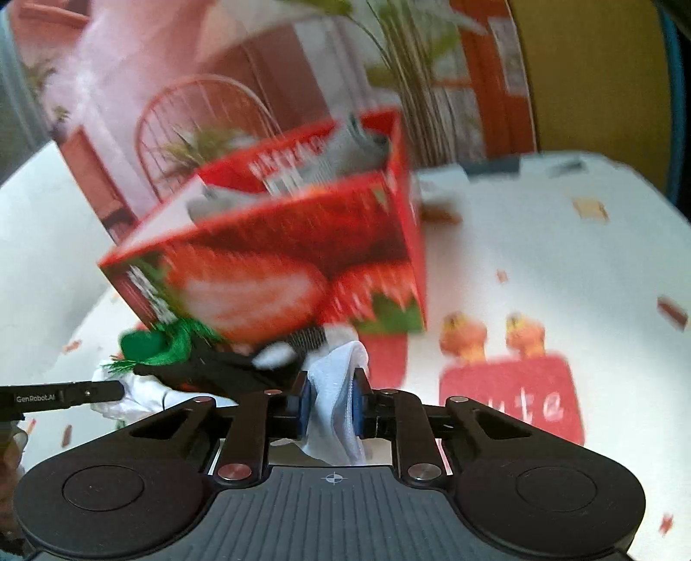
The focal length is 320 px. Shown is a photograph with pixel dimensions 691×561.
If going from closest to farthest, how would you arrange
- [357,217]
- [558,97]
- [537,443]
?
[537,443]
[357,217]
[558,97]

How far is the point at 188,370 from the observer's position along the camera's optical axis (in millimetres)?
257

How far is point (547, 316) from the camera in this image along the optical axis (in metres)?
0.207

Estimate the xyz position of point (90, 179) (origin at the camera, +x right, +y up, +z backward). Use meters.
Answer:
(-0.751, 0.383, -0.744)

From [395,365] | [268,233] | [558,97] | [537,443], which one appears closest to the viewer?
[537,443]

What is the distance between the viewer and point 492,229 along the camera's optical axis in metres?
0.305

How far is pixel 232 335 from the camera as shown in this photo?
29.7 cm

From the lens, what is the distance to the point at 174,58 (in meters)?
0.485

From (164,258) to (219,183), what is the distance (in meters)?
0.237

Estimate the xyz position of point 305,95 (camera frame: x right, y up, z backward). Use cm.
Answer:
(-5.2, 40.0, -53.3)

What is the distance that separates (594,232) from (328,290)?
0.280 meters

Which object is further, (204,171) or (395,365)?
(204,171)

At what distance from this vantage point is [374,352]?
0.246 metres

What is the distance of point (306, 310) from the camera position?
248 millimetres

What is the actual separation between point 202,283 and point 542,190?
398 mm

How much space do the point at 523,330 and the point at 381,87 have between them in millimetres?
507

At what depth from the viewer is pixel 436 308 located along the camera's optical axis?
256mm

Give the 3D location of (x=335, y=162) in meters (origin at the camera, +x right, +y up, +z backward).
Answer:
(0.004, 0.146, -0.316)

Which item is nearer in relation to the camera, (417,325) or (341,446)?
(341,446)

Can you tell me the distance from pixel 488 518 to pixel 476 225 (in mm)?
329

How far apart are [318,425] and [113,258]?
268mm

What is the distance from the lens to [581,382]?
0.528ft
